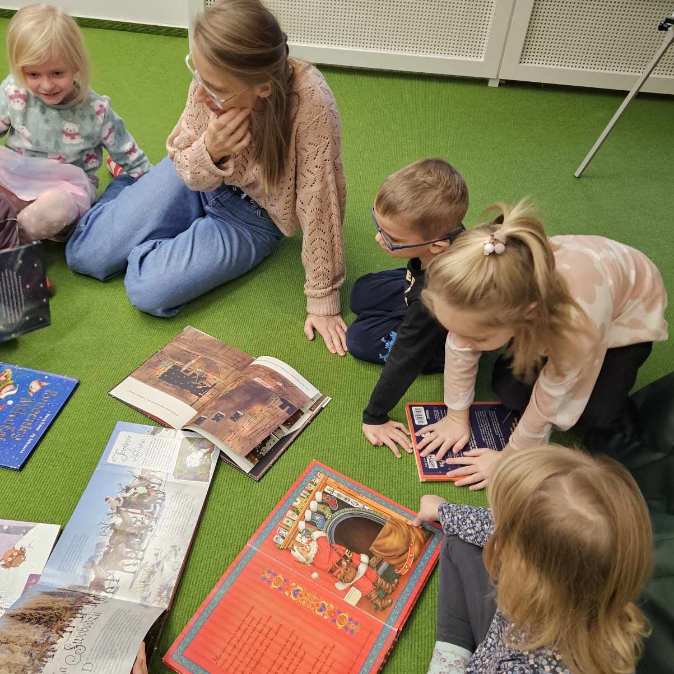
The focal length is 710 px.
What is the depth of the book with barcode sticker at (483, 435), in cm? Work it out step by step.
Edge pixels: (407, 418), (518, 418)
Physical size ≈ 26.8 cm
Size in pixels = 518 − 407 = 111 px
Distance = focal length × physical size ÷ size in pixels = 710 × 26.8 ÷ 111 = 171.4 cm
